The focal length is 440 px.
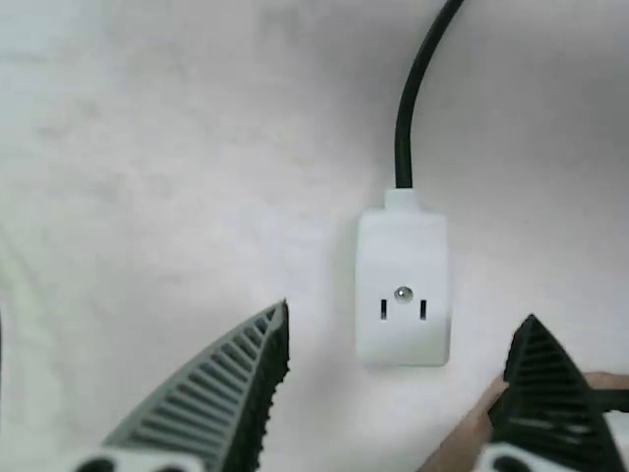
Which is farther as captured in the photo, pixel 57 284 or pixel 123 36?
pixel 57 284

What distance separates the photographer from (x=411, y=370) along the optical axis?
17.8cm

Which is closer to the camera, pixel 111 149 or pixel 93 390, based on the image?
pixel 111 149

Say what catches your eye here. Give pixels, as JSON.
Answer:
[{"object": "white outlet socket", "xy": [403, 306]}]

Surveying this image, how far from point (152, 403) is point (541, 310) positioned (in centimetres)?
13.7

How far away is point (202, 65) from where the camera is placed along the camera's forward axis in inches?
6.11

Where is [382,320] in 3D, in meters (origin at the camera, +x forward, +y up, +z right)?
(0.157, -0.030, 0.024)

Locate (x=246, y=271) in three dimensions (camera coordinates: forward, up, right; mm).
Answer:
(175, -14, -27)

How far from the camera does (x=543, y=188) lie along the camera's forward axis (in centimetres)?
15.1

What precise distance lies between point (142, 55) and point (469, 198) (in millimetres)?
125

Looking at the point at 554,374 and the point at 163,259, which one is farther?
the point at 163,259

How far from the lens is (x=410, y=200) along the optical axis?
0.153 meters

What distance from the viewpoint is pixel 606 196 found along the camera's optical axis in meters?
0.149

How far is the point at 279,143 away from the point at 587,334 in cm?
13.2

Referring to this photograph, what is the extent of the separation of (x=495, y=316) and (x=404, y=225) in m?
0.051

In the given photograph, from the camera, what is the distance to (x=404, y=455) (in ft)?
0.621

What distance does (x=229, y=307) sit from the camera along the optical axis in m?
0.180

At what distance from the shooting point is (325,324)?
17.7cm
